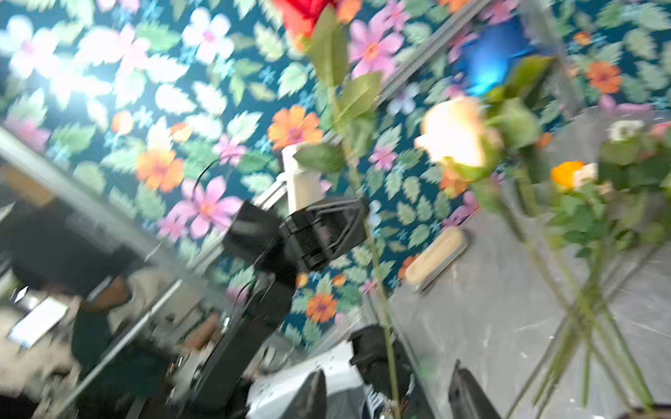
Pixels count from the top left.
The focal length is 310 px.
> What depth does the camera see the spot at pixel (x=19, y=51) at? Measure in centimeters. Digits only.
66.4
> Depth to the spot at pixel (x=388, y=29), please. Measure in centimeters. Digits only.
69.3
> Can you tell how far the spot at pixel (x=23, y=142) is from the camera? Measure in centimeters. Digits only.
70.1
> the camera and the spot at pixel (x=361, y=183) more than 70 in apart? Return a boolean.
false
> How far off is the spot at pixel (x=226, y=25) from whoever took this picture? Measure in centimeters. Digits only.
67.1
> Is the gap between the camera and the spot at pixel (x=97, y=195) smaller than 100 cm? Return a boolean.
true
